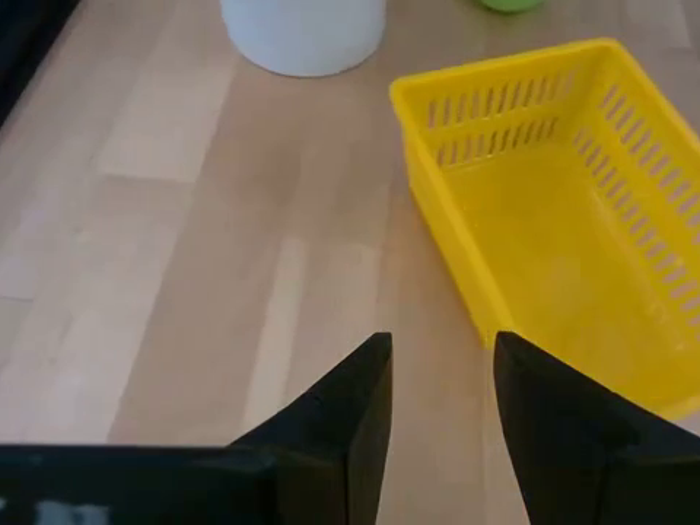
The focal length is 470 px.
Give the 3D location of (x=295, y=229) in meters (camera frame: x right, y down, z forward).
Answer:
(-0.025, -0.015, 0.225)

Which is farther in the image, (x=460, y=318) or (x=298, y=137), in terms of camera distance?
(x=298, y=137)

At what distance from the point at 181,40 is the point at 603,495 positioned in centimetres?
30.4

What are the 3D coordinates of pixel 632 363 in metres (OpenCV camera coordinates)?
(0.122, 0.044, 0.192)

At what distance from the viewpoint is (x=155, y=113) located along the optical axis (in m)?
0.257

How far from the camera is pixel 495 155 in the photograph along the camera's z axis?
23.6 centimetres

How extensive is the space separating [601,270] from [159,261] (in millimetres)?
203

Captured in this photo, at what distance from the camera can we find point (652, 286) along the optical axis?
0.677ft

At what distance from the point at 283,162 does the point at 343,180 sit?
0.032 metres

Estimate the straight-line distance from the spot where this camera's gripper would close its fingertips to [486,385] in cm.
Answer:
9.5

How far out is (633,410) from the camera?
0.064 meters

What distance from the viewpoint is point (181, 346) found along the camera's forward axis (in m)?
0.200

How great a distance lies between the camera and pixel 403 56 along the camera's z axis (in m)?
0.280

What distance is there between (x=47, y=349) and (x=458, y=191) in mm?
190

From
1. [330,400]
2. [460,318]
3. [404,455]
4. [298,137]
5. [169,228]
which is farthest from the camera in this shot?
[298,137]

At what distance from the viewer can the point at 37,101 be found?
26.0 centimetres

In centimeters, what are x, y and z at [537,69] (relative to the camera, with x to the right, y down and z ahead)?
(8.2, -8.5, 20.0)

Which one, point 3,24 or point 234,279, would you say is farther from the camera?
point 3,24

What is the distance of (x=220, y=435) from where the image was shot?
18.3 centimetres

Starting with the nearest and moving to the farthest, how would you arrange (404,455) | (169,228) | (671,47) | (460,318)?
(404,455) < (460,318) < (169,228) < (671,47)

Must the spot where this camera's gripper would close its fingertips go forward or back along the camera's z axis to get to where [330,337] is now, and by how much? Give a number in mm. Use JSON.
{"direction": "forward", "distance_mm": 93}

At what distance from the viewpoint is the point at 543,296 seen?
20.7 centimetres

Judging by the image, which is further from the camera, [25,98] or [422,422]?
[25,98]

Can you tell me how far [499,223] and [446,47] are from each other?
0.128m

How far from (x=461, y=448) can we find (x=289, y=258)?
10.9 cm

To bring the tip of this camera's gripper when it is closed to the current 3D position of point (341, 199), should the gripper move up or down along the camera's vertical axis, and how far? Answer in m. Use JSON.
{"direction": "up", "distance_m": 0.051}

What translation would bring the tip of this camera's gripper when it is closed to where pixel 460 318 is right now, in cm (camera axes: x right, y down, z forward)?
(2.7, 0.4, 9.6)
